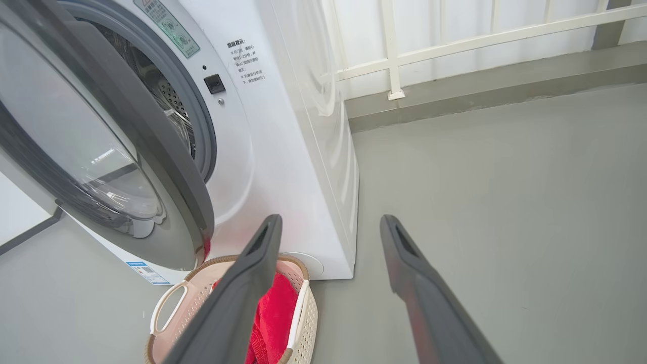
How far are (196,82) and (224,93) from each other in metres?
0.043

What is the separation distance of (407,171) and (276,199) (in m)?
0.603

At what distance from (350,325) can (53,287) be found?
4.082 feet

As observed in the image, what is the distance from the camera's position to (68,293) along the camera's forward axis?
2.947 feet

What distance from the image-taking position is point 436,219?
27.29 inches

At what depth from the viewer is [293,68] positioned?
13.91 inches

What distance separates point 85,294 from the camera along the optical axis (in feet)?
2.844

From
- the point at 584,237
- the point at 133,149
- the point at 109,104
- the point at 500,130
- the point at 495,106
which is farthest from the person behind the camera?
the point at 495,106

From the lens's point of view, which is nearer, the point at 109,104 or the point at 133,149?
the point at 109,104

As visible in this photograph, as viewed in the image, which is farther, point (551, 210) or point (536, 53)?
point (536, 53)

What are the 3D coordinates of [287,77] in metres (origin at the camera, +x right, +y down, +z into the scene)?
(-0.047, -0.168, 0.332)

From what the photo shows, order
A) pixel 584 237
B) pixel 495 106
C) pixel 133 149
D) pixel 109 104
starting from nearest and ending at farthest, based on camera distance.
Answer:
pixel 109 104 < pixel 133 149 < pixel 584 237 < pixel 495 106

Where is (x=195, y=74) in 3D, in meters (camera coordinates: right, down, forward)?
(-0.178, -0.178, 0.342)

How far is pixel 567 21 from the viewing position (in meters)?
0.970

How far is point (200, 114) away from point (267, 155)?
4.65 inches

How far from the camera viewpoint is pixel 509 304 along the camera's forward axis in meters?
0.479

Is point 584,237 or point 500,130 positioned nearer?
point 584,237

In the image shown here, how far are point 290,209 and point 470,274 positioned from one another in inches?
16.87

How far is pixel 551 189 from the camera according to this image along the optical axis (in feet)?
2.149

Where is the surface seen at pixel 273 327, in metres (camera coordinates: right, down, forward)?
(-0.090, 0.230, 0.449)

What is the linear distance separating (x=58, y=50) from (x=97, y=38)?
0.105ft

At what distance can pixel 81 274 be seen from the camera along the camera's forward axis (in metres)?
0.970

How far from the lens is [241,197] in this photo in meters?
0.462
